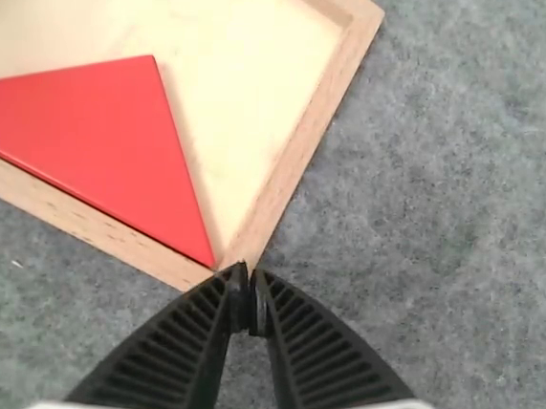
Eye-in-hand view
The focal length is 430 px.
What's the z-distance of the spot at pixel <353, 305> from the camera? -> ~152 millimeters
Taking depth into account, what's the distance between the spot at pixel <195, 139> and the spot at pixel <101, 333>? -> ~68 millimeters
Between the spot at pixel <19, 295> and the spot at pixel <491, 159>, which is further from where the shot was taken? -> the spot at pixel <491, 159>
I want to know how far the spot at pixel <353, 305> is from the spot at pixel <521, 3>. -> ~152 millimeters
